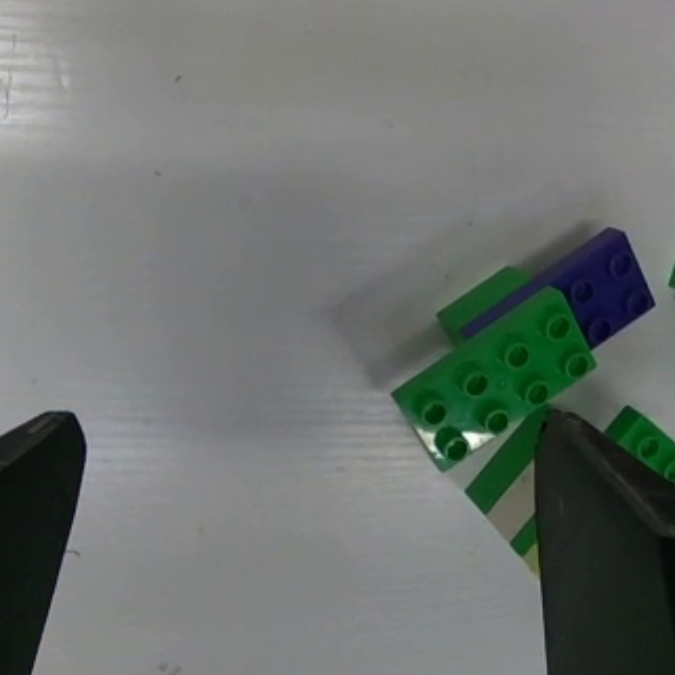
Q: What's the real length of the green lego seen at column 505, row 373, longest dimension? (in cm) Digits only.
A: 6.1
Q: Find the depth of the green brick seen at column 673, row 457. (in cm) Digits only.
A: 28.2
